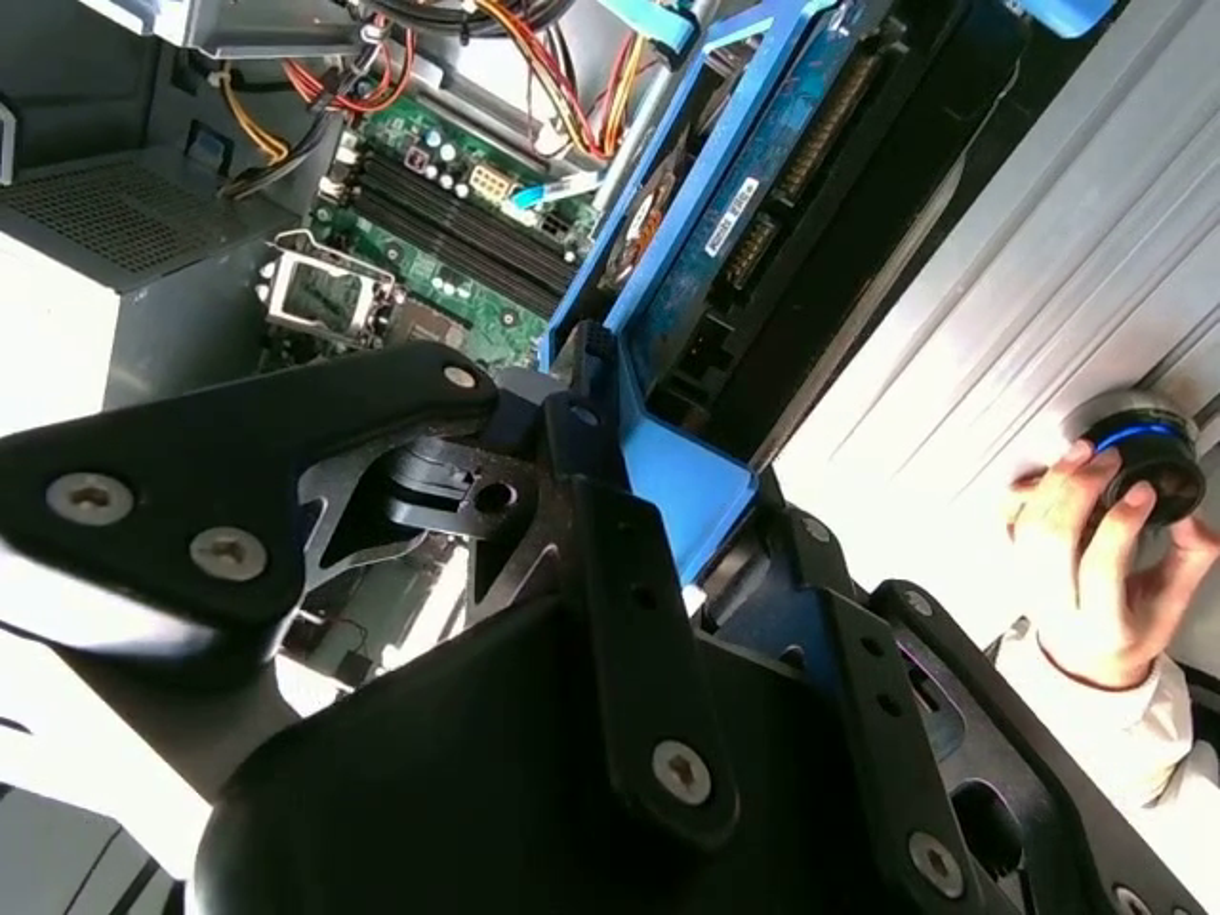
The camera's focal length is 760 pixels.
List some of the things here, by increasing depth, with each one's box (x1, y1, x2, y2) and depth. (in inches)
1. blue circuit board: [625, 4, 865, 379]; 5.8 in
2. green motherboard: [290, 97, 597, 372]; 17.3 in

